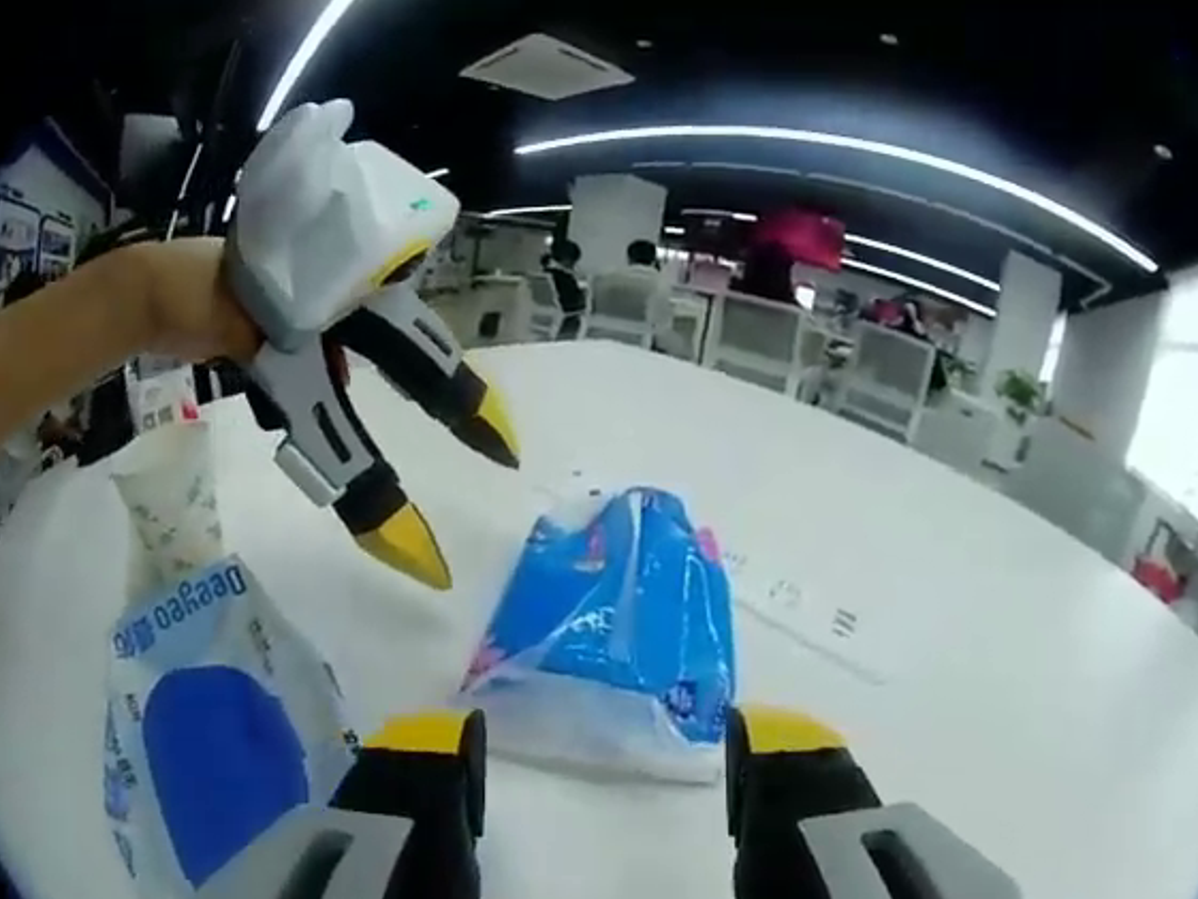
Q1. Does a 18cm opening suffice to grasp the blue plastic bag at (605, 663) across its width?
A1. Yep

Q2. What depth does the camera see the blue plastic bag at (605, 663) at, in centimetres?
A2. 13.4

